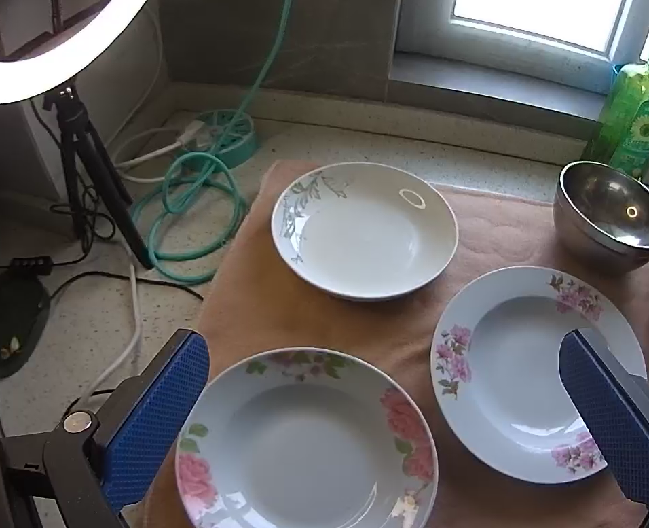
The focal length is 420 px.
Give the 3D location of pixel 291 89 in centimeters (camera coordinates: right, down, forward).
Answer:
(-5.4, -25.6, 58.1)

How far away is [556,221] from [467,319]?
0.546ft

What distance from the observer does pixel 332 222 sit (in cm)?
43.0

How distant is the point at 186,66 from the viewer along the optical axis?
1.914 feet

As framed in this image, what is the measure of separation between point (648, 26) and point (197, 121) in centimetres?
72.2

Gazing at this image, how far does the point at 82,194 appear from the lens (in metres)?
0.397

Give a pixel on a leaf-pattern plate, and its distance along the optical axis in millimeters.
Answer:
(363, 230), 427 millimeters

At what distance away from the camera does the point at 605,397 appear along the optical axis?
0.074 meters

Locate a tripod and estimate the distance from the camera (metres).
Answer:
(90, 150), 0.343 metres

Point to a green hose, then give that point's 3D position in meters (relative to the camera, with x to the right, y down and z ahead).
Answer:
(189, 200), at (-0.168, -0.073, 0.492)

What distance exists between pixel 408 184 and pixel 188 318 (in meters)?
0.269

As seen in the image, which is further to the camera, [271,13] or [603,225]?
[271,13]

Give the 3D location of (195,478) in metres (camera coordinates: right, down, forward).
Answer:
(-0.094, 0.150, 0.254)

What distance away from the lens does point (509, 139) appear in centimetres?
55.0

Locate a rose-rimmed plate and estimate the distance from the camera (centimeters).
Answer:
[306, 465], 28.2 centimeters

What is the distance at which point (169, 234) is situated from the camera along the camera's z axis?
1.532 ft

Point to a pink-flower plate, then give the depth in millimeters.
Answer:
[519, 362], 326 millimeters

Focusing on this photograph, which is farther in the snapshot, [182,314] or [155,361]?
[182,314]

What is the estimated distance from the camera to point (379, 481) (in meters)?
0.269

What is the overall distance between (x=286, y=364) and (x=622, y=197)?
1.337 feet

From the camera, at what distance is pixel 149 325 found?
0.391 m

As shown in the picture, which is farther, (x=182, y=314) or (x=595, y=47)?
(x=595, y=47)
